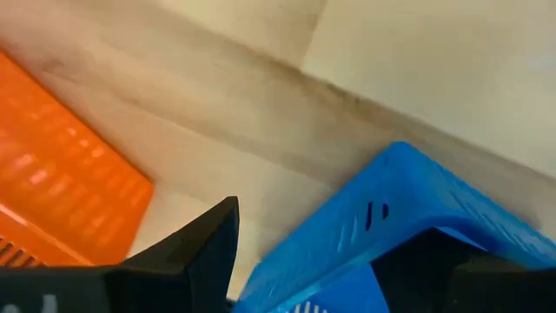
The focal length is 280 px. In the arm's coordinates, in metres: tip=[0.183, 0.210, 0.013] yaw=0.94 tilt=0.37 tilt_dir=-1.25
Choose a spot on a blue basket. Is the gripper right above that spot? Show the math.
Blue basket: pixel (404, 198)
Spot straight below the gripper: (311, 163)
Offset right in the image ≈ 0.030 m
Offset up in the image ≈ 0.023 m (measured in the arm's xy plane; from this camera angle, the point appears below the landing spot)
Image right, in the arm's axes = (cos(yaw), sin(yaw)) = (cos(0.94), sin(0.94)) = (0.590, 0.808)
Image up, in the arm's axes = (-sin(yaw), cos(yaw)) = (-0.808, 0.590)
Move = offset right * image right + offset up * image up = 0.030 * (0.590, 0.808) + 0.023 * (-0.808, 0.590) = (-0.001, 0.038) m
Goal = tip + move = (0.183, 0.210) + (-0.001, 0.038) = (0.182, 0.248) m
Length of the move = sqrt((-0.001)^2 + 0.038^2) = 0.038 m
Lined up (within 0.02 m)? 0.038 >= 0.02, so no
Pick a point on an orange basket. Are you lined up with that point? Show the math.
Orange basket: pixel (76, 195)
Spot straight below the gripper: (311, 163)
Offset right in the image ≈ -0.094 m
Offset up in the image ≈ -0.003 m
Image right, in the arm's axes = (cos(yaw), sin(yaw)) = (cos(0.94), sin(0.94)) = (0.590, 0.808)
Image up, in the arm's axes = (-sin(yaw), cos(yaw)) = (-0.808, 0.590)
Move = offset right * image right + offset up * image up = -0.094 * (0.590, 0.808) + (-0.003) * (-0.808, 0.590) = (-0.053, -0.078) m
Goal = tip + move = (0.183, 0.210) + (-0.053, -0.078) = (0.130, 0.132) m
Length of the move = sqrt((-0.053)^2 + (-0.078)^2) = 0.094 m
Lined up (within 0.02 m)? 0.094 >= 0.02, so no
